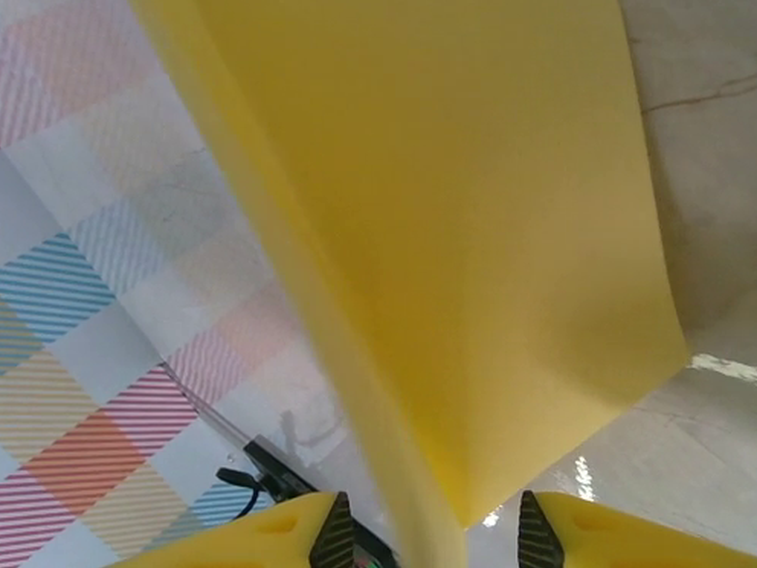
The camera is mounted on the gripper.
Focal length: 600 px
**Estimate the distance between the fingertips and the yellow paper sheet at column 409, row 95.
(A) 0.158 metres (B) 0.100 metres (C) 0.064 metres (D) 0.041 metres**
(C) 0.064 metres

